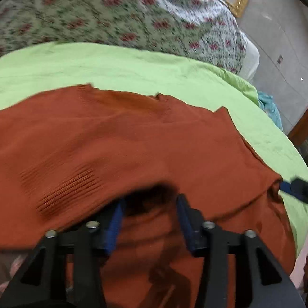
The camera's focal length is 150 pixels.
The green sheet at <106, 69> appears at a camera distance of 313mm.
The distance separating the green sheet at <106, 69> and the surface at <206, 54> is roughly 452mm.
The surface at <206, 54> has a depth from the camera of 500mm.
The surface at <106, 105> and the surface at <238, 89> are 719mm apart.
The picture puts the surface at <98, 242> at a depth of 60mm.
